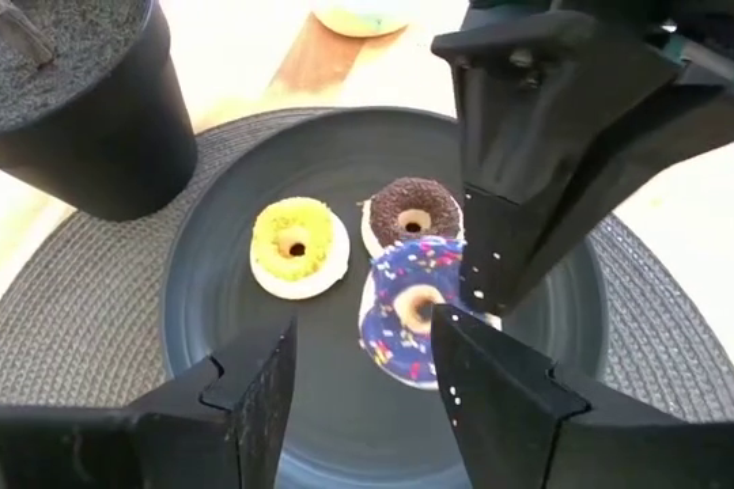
Relative to the gripper's fingertips, which is closer, the blue-iced sprinkled donut at (412,283) or the black plate at (370,439)?
Answer:
The blue-iced sprinkled donut.
quick depth q: does the chocolate donut at (415,211) need to go farther from the cam or closer to the cam to get to the blue-iced sprinkled donut at (412,283)?
Answer:
Closer.
Relative to the yellow donut at (301,243), where is the black plate at (370,439) along the camera's left/right, up/down and forward/back axes? In cm, please.
Answer:
3 cm right, 8 cm down, 3 cm back.
From the camera's view, does the gripper sit left or right of the chocolate donut at (415,211)?
Answer:
Left.
Please state whether the black plate at (370,439) is down or up from the chocolate donut at (415,211) in the image frame.
Answer:
Down.
